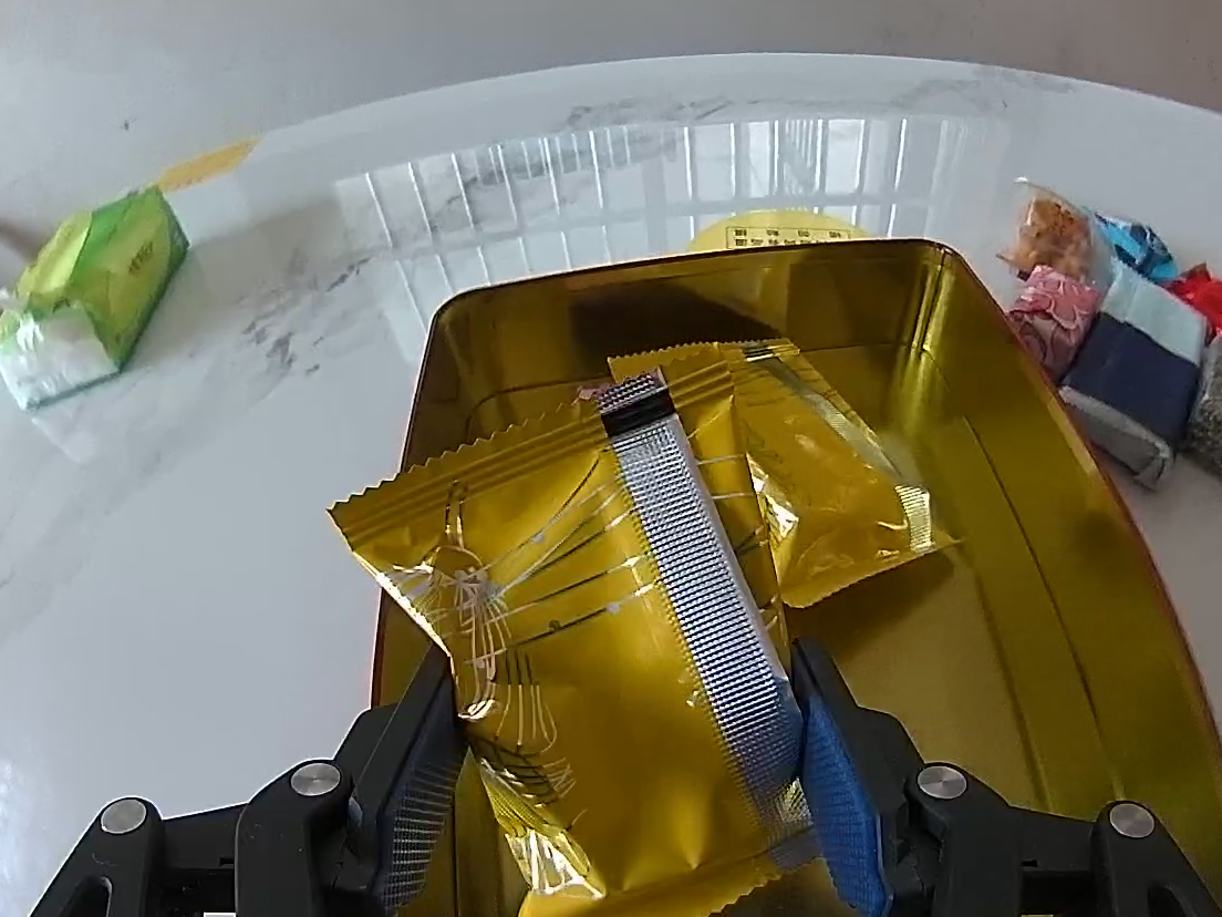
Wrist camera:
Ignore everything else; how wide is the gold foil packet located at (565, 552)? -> 5.2 cm
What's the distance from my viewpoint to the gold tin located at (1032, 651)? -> 16.4 cm
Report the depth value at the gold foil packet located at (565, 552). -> 10.8 cm
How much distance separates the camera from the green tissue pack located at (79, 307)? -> 27.3 cm
